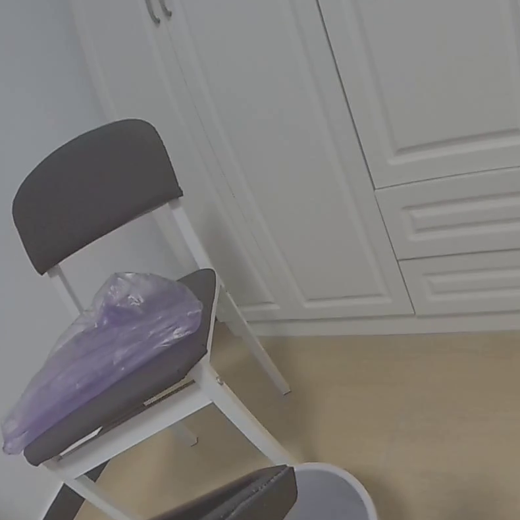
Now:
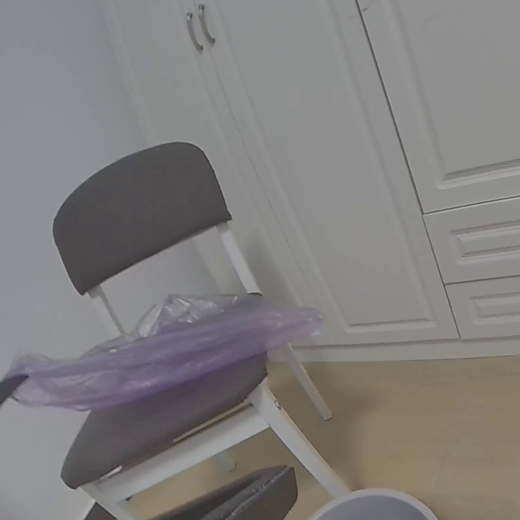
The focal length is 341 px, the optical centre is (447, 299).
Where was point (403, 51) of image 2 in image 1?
[355, 23]
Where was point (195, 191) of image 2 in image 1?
[147, 169]
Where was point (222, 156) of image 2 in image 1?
[179, 130]
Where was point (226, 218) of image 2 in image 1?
[178, 194]
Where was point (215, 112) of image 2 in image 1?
[171, 86]
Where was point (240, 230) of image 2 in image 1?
[194, 205]
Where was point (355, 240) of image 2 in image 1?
[309, 215]
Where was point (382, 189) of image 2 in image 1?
[334, 164]
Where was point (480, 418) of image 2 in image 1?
[432, 394]
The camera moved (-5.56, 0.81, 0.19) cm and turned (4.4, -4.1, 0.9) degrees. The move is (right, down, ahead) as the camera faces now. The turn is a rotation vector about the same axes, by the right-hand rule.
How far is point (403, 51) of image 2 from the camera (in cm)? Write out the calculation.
Match in image 1: (355, 23)
Lens distortion: too large to triangulate
Depth ~ 56.0 cm
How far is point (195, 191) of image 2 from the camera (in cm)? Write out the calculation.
Match in image 1: (147, 169)
Lens distortion: too large to triangulate
Depth ~ 56.5 cm
